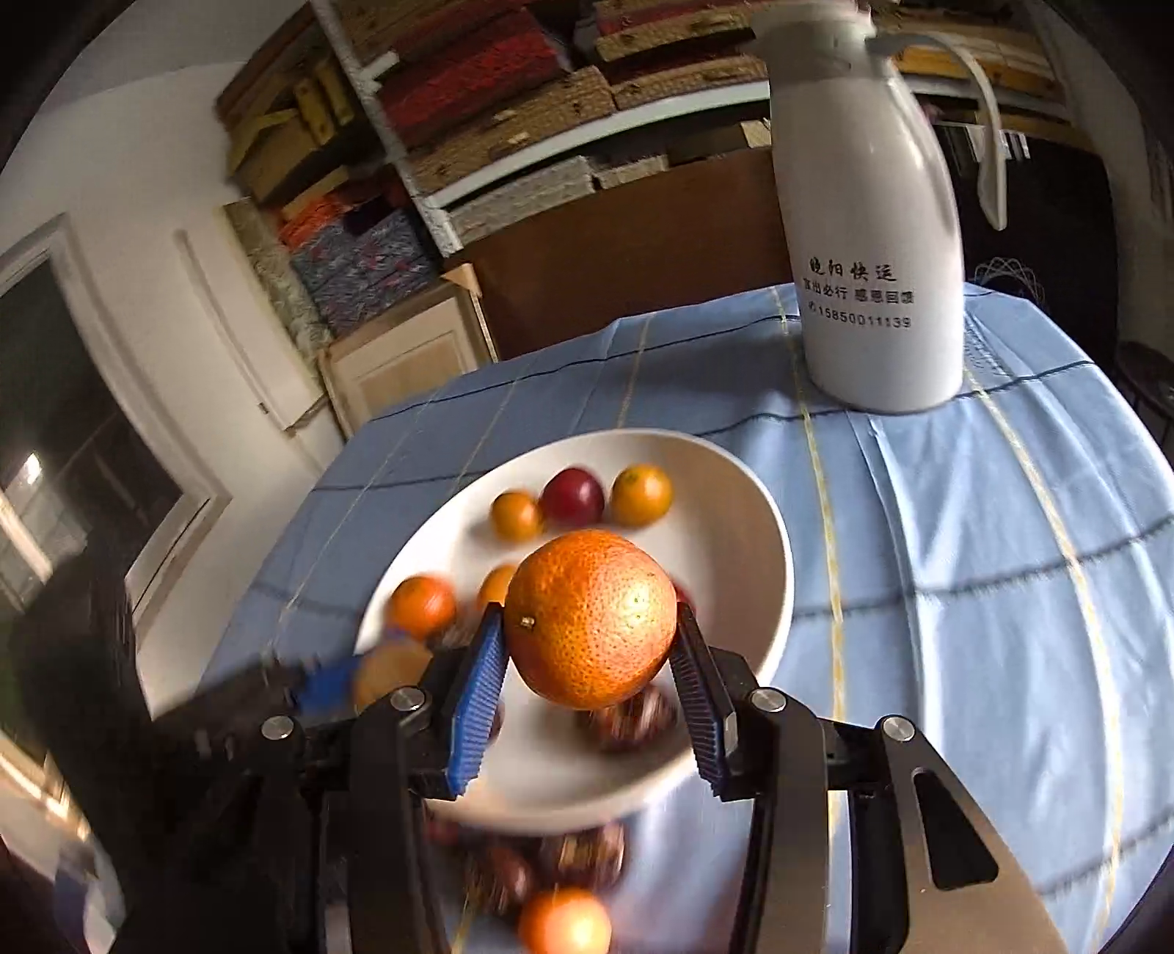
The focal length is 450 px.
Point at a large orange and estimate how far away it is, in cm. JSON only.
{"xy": [591, 617], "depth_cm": 9.7}
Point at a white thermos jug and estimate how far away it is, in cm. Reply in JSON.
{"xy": [874, 279], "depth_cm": 21.4}
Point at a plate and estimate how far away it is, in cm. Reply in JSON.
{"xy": [749, 514], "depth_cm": 22.7}
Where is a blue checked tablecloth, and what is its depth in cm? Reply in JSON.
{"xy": [954, 588], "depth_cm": 16.9}
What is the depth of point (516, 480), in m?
0.330
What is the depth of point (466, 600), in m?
0.286
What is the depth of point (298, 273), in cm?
118.3
